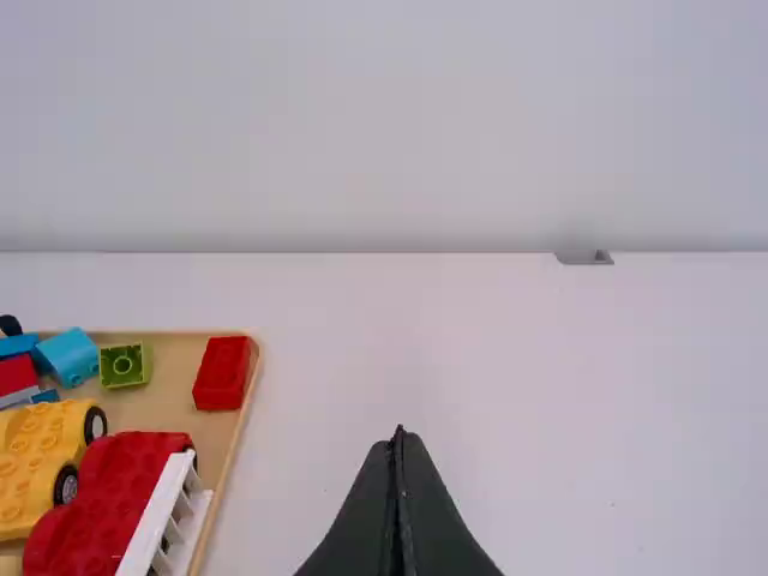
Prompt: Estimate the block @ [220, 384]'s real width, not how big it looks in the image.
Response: approx. 4 cm

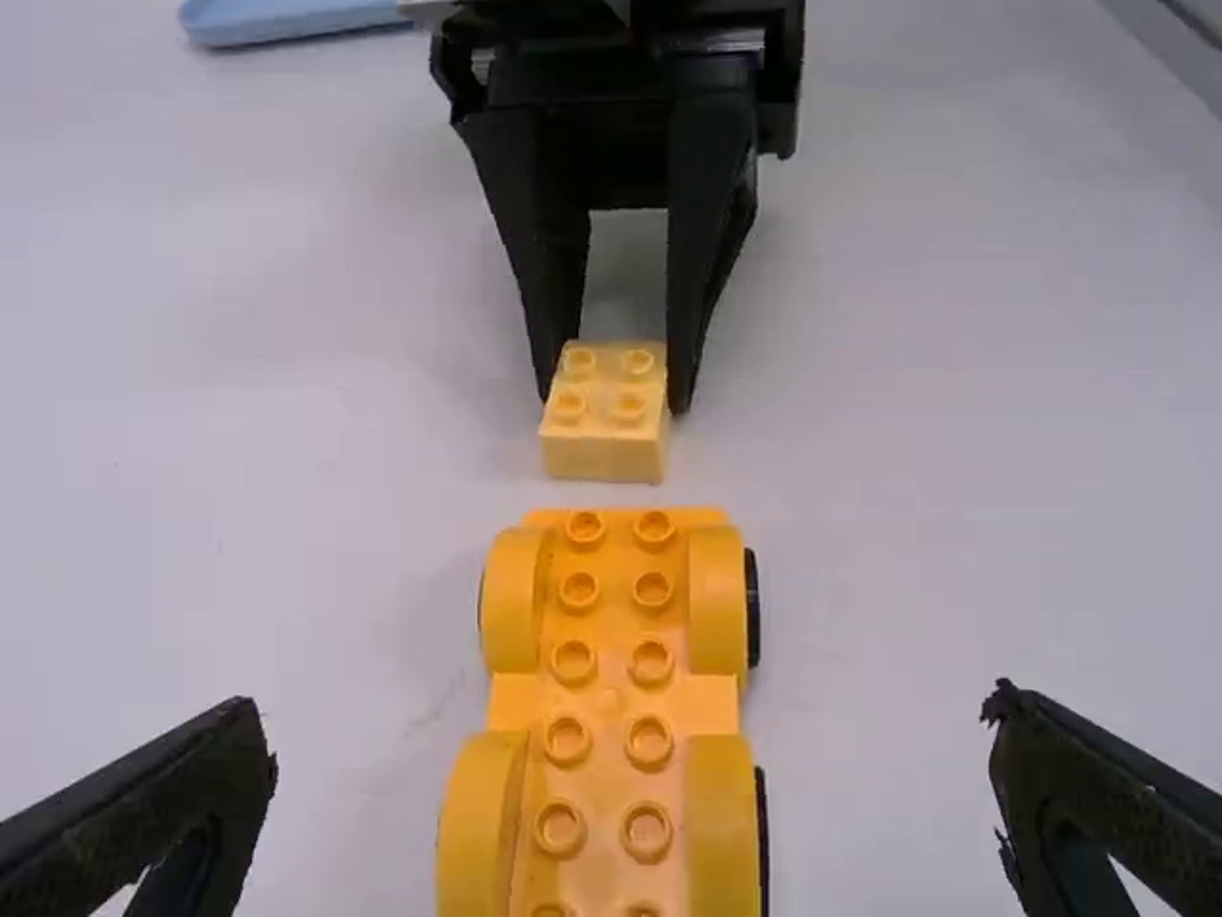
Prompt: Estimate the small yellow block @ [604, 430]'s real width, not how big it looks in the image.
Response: approx. 3 cm

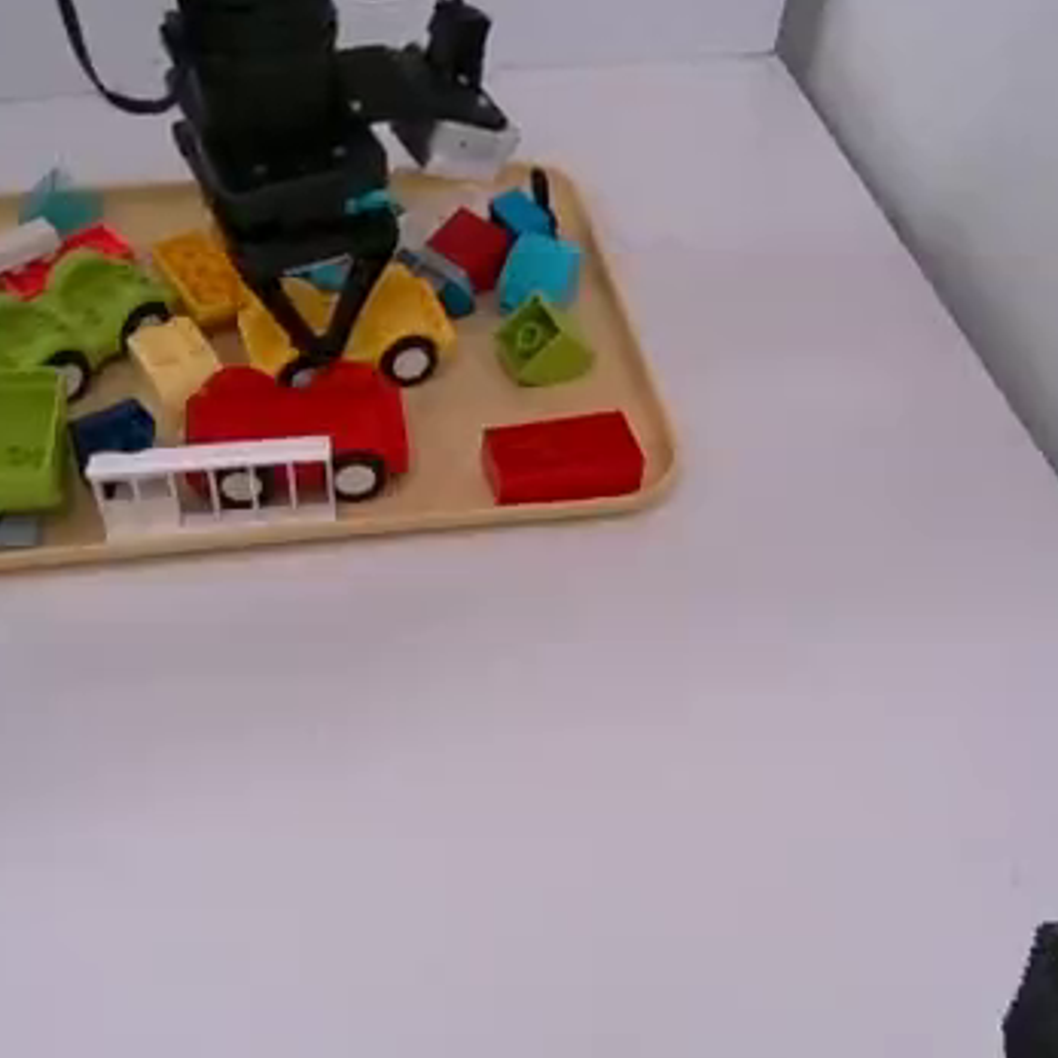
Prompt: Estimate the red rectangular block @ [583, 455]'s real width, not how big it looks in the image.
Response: approx. 4 cm

